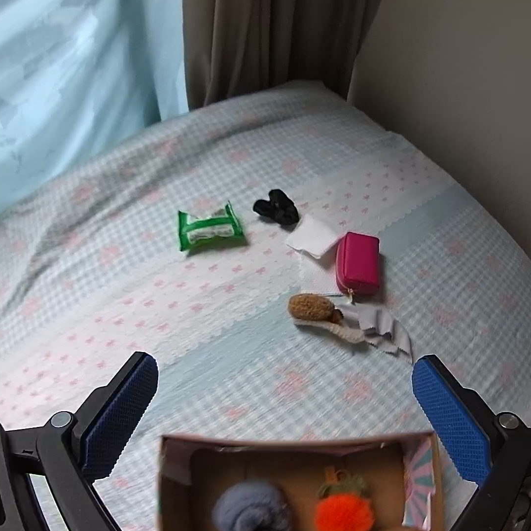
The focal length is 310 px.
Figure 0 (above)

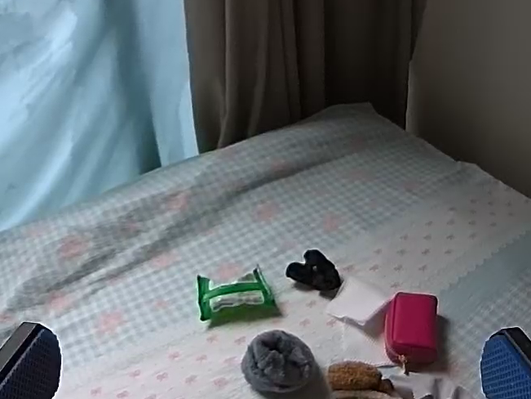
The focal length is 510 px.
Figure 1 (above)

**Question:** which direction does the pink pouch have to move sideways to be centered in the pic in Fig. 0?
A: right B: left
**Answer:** B: left

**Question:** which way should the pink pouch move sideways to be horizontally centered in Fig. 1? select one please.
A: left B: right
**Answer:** A: left

